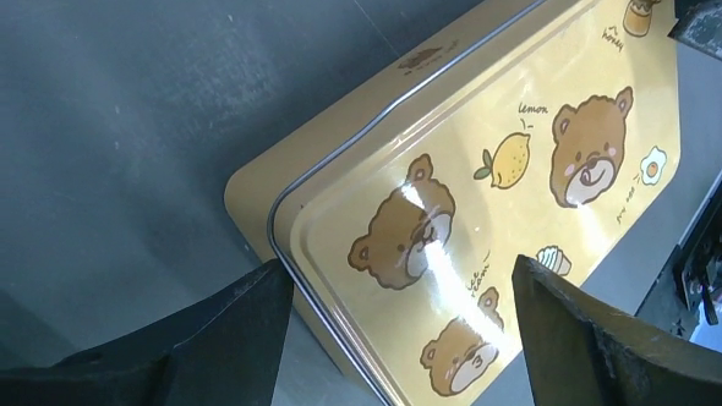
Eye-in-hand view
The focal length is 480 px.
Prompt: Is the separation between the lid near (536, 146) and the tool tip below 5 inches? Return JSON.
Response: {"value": true}

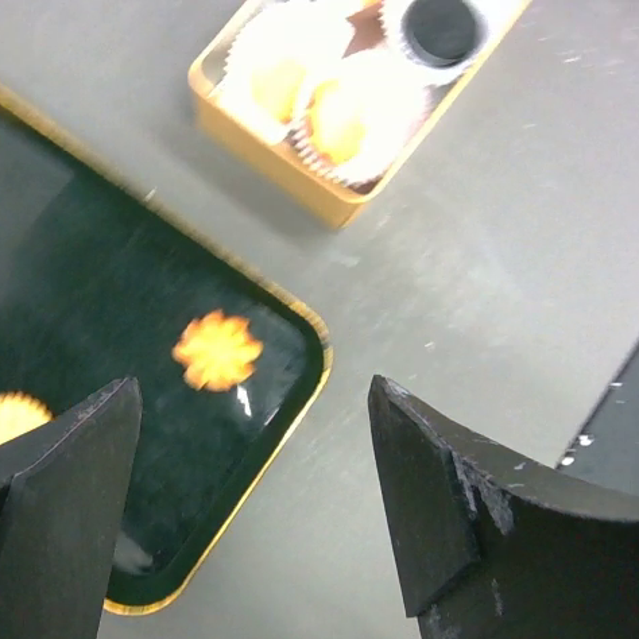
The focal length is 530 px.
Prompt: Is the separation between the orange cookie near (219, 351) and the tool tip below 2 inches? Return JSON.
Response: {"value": false}

